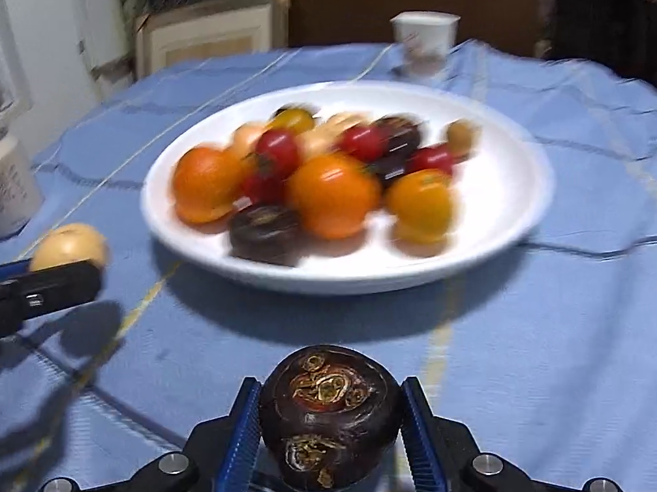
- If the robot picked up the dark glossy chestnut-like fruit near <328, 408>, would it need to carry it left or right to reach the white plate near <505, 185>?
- right
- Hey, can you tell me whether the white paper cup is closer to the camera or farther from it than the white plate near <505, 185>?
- farther
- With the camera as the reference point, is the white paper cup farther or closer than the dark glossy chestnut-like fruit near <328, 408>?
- farther
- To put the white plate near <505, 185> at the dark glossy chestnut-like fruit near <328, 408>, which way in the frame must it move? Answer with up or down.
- down
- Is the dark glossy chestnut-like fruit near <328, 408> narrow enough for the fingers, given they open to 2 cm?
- no
